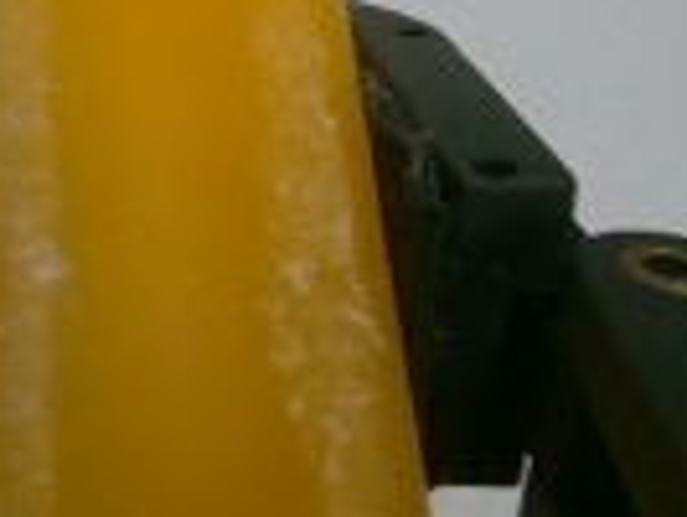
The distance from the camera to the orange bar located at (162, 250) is 8 centimetres.
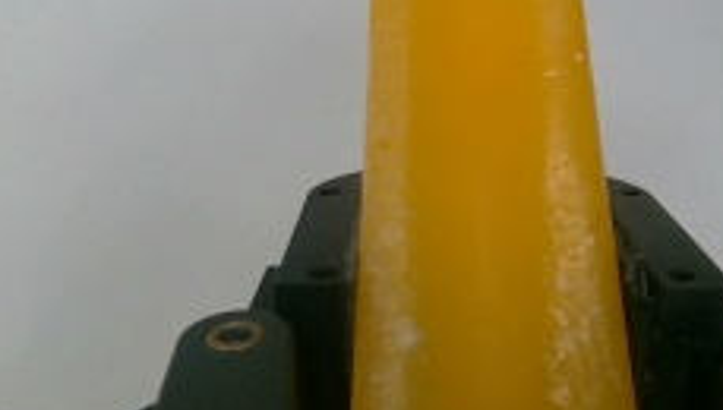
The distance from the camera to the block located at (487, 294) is 8 centimetres.
